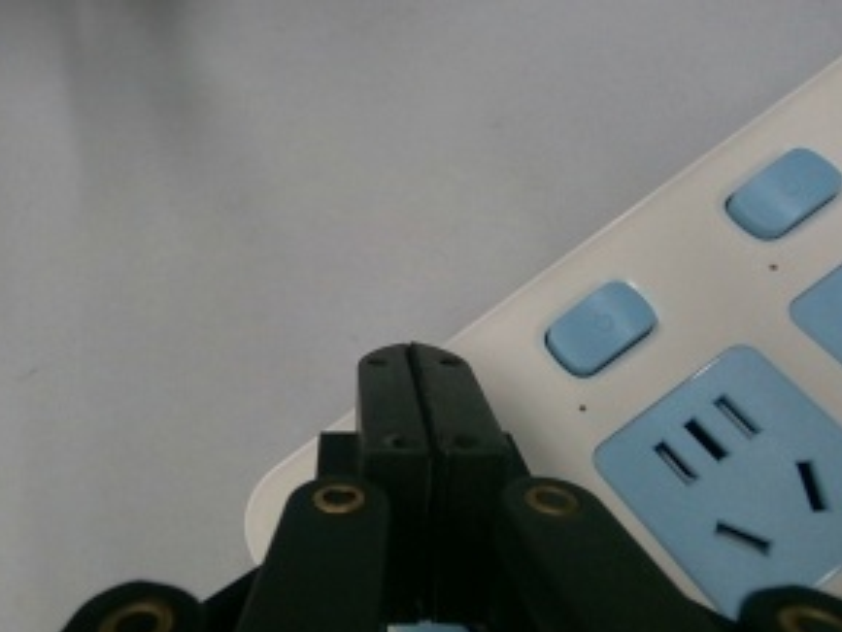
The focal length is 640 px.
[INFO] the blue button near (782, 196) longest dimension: 0.019 metres
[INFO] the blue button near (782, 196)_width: 0.011 metres
